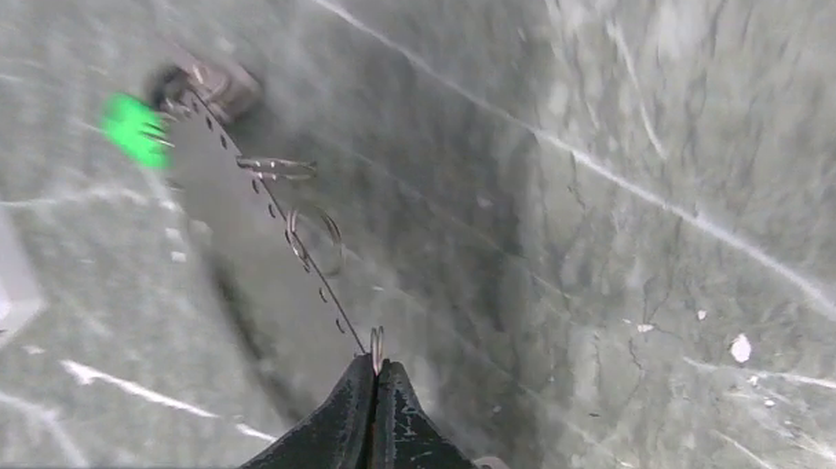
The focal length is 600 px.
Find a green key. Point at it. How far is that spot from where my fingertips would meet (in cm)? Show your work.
Where the fingertips would meet: at (381, 372), depth ~ 14.9 cm
Green key: at (134, 123), depth ~ 26.2 cm
Ahead = object depth - fingertip depth = 26.2 - 14.9 = 11.3 cm
Right of the fingertips ~ -11.4 cm
Down from the fingertips ~ -9.7 cm
Distance = sqrt(ahead**2 + right**2 + down**2) = sqrt(11.3**2 + (-11.4)**2 + (-9.7)**2) = 18.8 cm
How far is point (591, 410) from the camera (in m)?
0.20
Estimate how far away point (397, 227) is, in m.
0.23
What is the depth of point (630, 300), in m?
0.19
